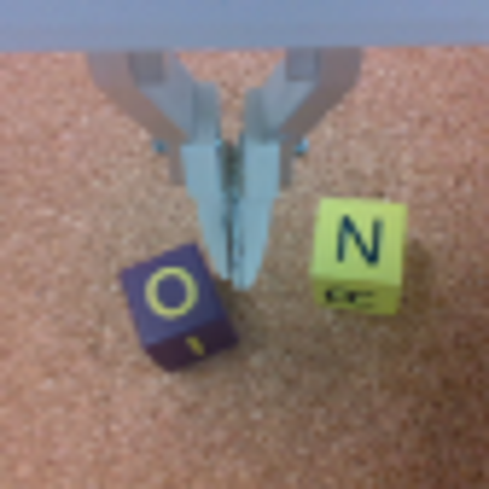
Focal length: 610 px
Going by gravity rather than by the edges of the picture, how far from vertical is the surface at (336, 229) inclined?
88°
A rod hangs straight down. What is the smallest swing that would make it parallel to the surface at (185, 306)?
90°
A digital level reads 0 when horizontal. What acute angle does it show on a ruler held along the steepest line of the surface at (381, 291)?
87°
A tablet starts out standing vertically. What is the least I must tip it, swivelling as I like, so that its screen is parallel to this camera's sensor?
63°
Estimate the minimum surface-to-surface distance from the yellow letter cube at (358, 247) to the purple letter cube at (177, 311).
3.3 cm
